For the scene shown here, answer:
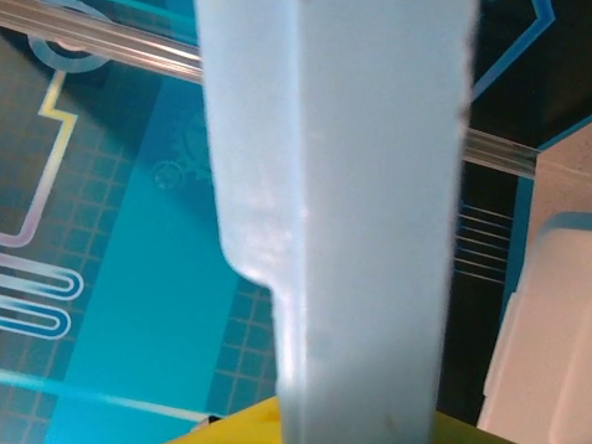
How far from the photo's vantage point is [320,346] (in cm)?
4.8

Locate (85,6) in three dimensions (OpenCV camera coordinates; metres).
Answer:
(-0.304, -0.311, 0.727)

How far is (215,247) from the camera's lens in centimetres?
71.5

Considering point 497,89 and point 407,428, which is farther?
point 497,89

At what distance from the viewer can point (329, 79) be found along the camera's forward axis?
4.3cm

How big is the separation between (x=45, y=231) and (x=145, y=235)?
13.3cm

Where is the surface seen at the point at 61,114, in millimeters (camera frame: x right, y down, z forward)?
(-339, -155, 729)

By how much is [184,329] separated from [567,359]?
0.488 meters

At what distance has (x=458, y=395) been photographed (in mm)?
710

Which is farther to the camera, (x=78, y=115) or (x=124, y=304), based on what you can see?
(x=78, y=115)

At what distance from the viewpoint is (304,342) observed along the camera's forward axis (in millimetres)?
49

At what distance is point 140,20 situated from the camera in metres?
0.721

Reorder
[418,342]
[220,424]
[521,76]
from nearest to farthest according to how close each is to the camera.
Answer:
[418,342] → [220,424] → [521,76]

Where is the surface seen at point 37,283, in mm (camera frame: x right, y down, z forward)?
(-347, 83, 673)

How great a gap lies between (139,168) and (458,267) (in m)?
0.510

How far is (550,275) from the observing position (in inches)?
14.55

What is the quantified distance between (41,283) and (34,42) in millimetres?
359

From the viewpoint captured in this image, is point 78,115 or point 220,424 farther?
point 78,115

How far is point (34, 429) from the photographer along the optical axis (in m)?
0.634

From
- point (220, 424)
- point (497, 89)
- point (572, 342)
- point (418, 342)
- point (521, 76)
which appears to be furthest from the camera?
point (497, 89)

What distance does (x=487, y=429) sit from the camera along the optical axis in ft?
1.235

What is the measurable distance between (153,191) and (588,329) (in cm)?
57.8

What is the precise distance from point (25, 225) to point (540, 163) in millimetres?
756
